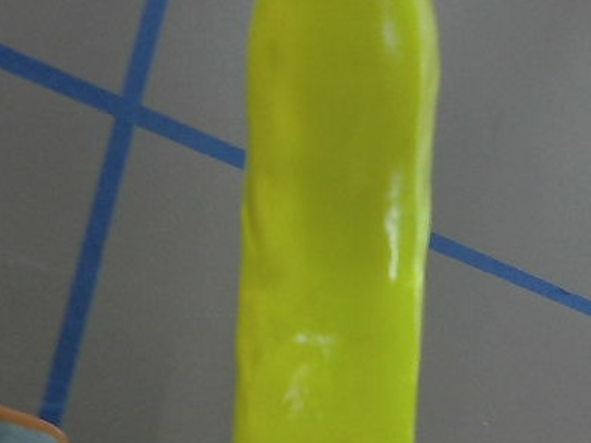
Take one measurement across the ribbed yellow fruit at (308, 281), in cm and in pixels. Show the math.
Physical span ≈ 3.7 cm
Endpoints: (241, 278), (421, 287)
Span in pixels = sqrt((421 - 241)^2 + (287 - 278)^2) = 180 px
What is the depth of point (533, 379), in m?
0.444
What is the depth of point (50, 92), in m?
0.314
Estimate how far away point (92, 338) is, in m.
0.316
